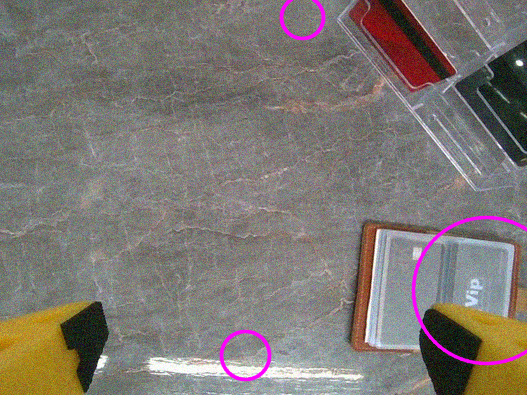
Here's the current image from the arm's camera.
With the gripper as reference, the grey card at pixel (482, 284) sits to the right.
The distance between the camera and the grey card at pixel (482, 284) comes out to 27.8 centimeters.
